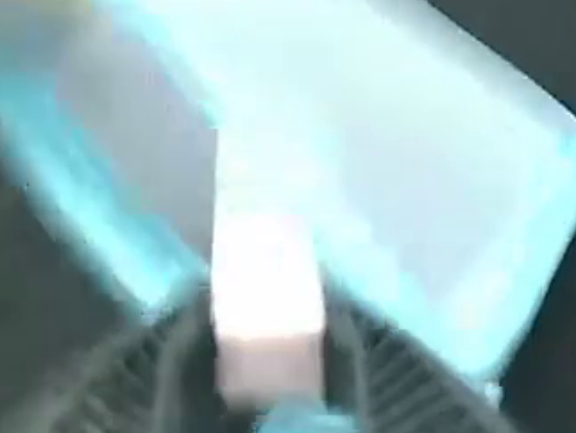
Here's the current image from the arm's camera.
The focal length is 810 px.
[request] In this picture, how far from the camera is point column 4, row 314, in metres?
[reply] 0.251 m.
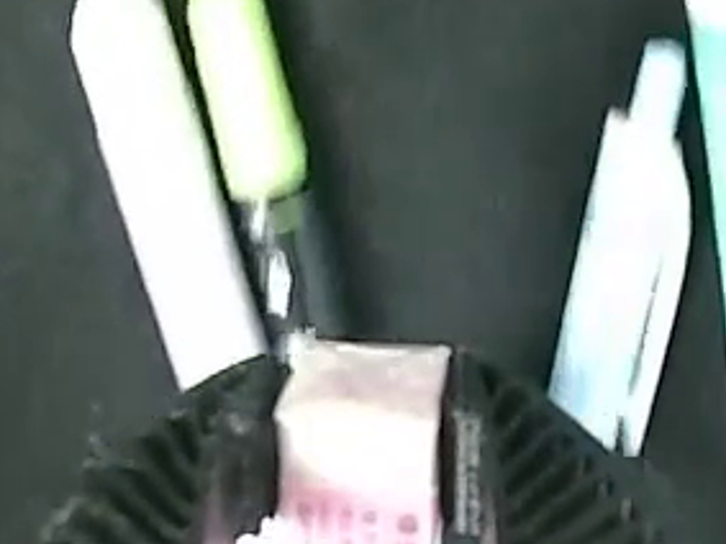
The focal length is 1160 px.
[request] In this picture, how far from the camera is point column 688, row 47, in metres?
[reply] 0.155 m.
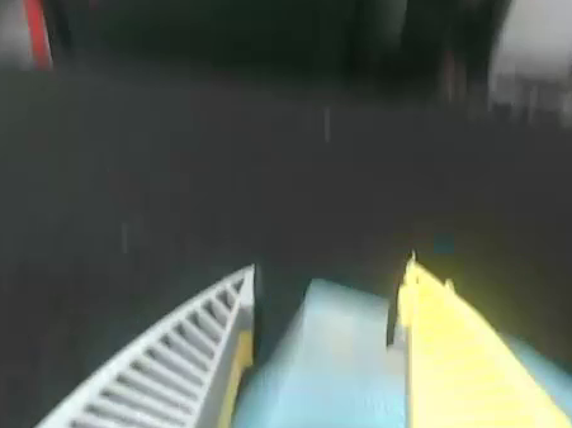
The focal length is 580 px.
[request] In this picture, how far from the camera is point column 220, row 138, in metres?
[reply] 0.540 m.
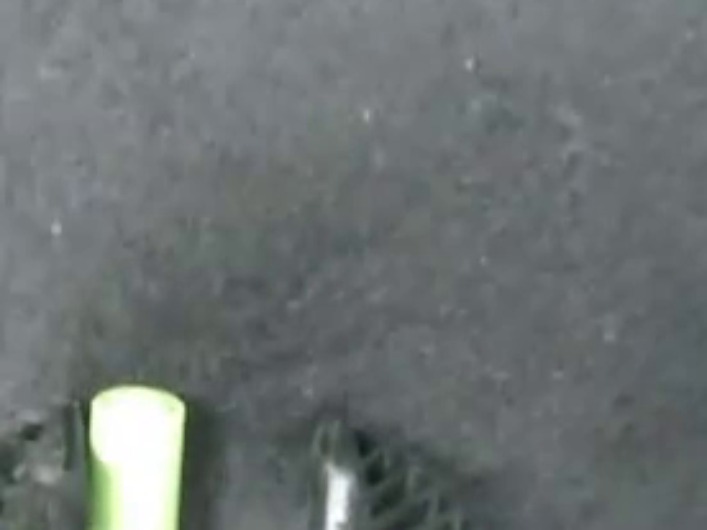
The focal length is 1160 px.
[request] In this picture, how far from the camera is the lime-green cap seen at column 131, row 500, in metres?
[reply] 0.114 m.
